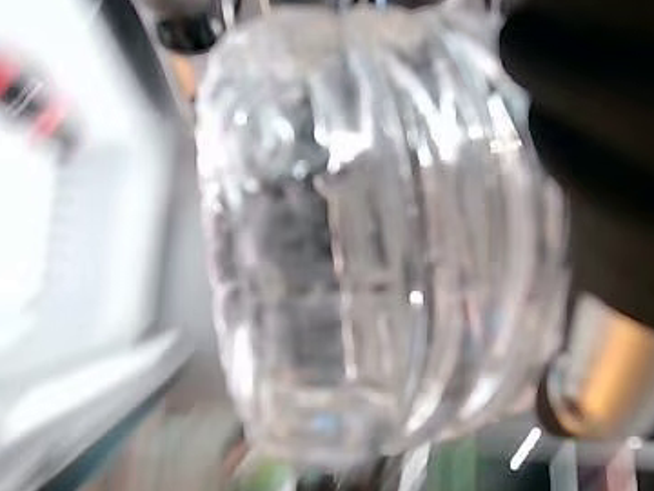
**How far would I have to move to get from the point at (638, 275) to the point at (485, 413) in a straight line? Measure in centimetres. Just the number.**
5.3

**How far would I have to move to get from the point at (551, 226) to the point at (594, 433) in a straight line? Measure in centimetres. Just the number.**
4.0

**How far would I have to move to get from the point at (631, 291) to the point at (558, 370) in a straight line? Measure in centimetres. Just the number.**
3.3

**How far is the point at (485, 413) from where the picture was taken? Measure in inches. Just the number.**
4.4

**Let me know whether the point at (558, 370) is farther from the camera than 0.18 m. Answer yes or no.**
No

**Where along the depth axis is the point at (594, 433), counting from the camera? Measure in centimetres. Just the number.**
10.0

